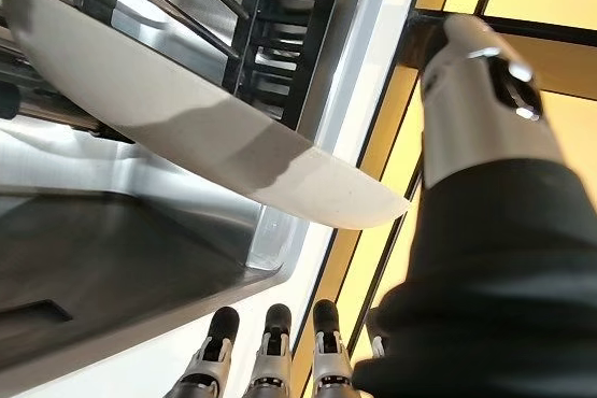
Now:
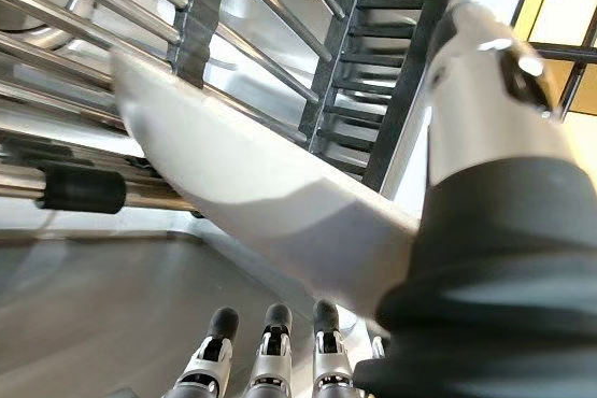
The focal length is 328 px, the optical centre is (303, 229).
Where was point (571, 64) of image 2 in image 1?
hidden
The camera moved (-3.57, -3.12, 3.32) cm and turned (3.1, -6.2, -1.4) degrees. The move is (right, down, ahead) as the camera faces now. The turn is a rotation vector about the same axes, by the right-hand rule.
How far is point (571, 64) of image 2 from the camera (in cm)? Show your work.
In image 1: hidden, so can't triangulate
Depth by eye ≈ 32.0 cm
